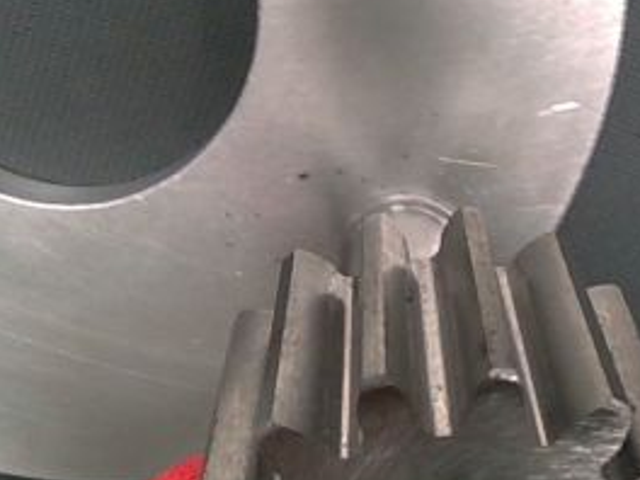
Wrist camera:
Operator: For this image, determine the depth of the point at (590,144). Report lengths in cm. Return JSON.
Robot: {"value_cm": 11.3}
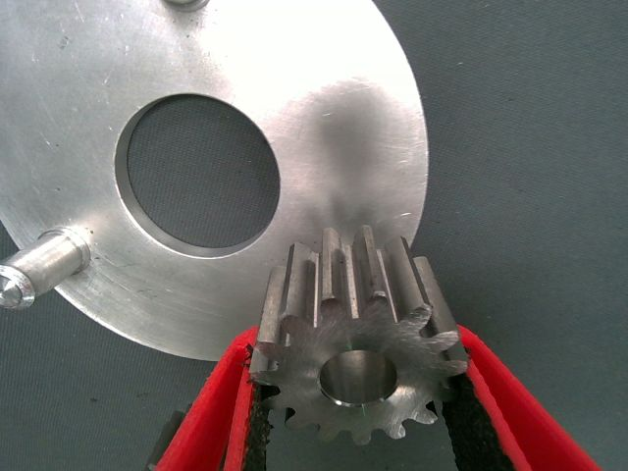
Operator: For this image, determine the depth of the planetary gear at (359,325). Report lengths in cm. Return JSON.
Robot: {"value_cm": 7.0}
